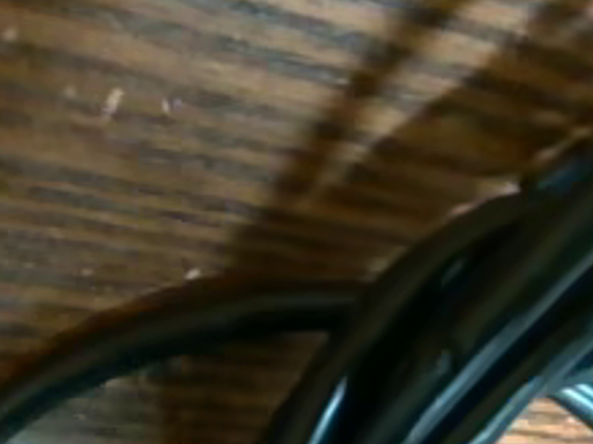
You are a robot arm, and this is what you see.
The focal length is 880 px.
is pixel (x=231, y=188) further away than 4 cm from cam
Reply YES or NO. YES
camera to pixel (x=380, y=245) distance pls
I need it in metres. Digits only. 0.089
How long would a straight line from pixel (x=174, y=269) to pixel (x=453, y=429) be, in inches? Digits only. 1.2
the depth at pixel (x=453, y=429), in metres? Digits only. 0.077
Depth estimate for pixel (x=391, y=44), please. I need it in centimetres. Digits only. 7.9
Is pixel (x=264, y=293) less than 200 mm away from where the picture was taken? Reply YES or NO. YES
